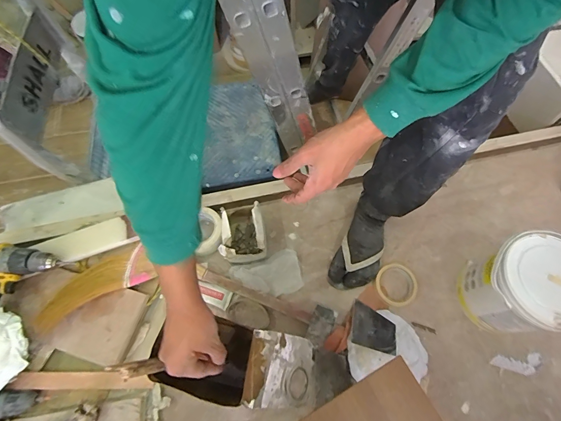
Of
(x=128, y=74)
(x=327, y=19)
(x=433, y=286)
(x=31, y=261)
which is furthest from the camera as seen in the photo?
(x=327, y=19)

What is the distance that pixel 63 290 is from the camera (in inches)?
27.60

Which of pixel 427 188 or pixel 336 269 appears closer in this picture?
pixel 427 188

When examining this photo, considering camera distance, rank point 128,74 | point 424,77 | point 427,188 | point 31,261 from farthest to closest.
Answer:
point 31,261, point 427,188, point 424,77, point 128,74

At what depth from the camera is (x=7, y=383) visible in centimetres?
63.9

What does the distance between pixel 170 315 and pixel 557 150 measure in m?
1.084

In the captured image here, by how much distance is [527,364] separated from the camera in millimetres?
681

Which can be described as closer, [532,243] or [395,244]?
[532,243]

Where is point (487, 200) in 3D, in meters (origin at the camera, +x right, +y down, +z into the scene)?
(0.560, -0.027, 0.839)

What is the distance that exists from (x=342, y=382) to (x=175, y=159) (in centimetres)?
60.5

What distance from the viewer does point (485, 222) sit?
0.807m

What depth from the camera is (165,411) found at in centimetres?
66.3

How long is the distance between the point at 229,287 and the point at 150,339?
0.648 ft

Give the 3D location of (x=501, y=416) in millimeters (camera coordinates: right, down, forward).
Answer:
(447, 413, 652)

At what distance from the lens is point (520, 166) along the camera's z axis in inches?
34.40

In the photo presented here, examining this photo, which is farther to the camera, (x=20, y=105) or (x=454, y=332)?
(x=20, y=105)

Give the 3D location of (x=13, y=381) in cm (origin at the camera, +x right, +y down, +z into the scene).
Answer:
(-49.4, 31.5, 65.2)

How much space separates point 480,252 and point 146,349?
802 millimetres

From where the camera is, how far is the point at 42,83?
90.2 cm

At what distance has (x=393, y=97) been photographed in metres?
0.353

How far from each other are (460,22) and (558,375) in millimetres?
757

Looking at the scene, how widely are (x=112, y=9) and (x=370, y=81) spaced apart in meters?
0.845

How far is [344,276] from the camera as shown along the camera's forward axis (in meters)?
0.765
